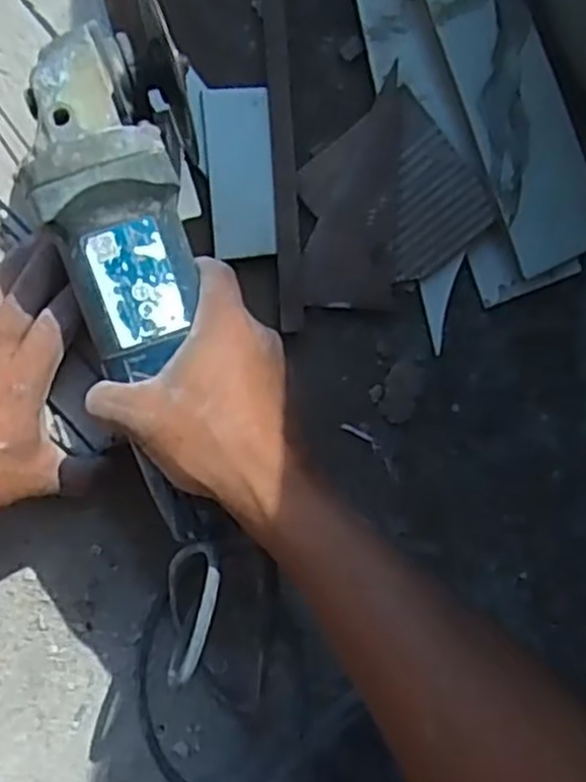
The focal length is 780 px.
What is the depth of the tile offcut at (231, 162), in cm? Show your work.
Edges: (227, 88), (241, 259)
True size ~ 11.3 cm
Size in pixels = sqrt((241 - 227)**2 + (259 - 88)**2) = 172 px
Distance from the camera = focal length * true size / size in pixels = 780 * 11.3 / 172 = 51.2 cm
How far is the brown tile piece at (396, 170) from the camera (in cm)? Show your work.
Edges: (303, 298), (474, 170)
True size ~ 14.4 cm
Size in pixels = sqrt((474 - 303)**2 + (298 - 170)**2) = 214 px
Distance from the camera = focal length * true size / size in pixels = 780 * 14.4 / 214 = 52.5 cm
